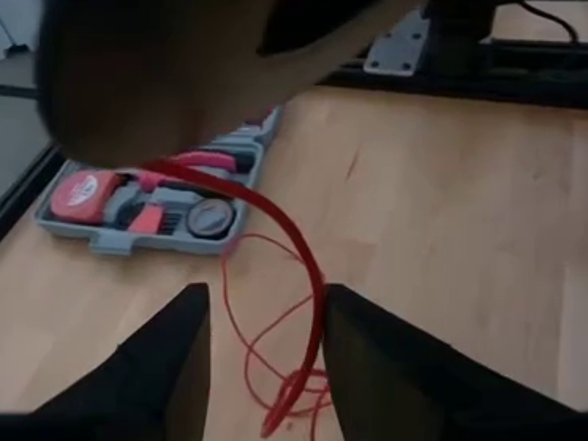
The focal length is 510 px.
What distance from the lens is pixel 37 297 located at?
42.2 centimetres

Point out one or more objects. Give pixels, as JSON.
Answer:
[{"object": "red strand", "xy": [283, 274]}]

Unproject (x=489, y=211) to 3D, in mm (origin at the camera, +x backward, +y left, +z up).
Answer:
(-433, -153, 8)

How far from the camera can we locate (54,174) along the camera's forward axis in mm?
518

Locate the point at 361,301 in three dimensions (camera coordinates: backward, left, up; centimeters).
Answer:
(-10.0, -1.2, -1.5)

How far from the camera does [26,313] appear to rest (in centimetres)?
41.2

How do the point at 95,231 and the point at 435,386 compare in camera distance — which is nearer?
the point at 435,386

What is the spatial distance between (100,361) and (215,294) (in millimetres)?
103

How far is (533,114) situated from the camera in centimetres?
49.9

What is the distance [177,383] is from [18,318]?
413 mm

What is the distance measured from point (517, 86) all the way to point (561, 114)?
1.78 inches

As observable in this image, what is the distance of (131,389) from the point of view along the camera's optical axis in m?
0.061

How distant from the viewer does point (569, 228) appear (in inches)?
16.27

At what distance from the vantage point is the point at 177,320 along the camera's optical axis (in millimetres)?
85

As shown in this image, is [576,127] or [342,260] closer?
[342,260]

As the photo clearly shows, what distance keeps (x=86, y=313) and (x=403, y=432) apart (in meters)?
0.386

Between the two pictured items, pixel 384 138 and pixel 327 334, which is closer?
pixel 327 334

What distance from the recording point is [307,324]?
15.03 inches
